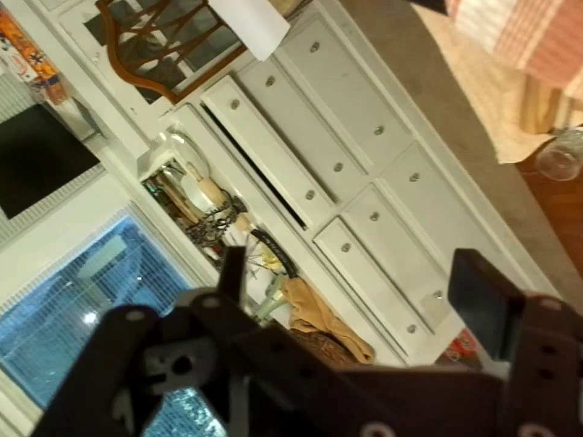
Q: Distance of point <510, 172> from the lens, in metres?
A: 1.744m.
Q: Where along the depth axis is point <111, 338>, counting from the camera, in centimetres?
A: 10.0cm.
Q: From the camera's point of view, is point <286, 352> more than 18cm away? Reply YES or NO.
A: NO.
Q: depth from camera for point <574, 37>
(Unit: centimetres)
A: 20.6cm.
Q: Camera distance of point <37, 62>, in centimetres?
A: 142.0cm.
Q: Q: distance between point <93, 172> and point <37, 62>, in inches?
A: 16.7in.
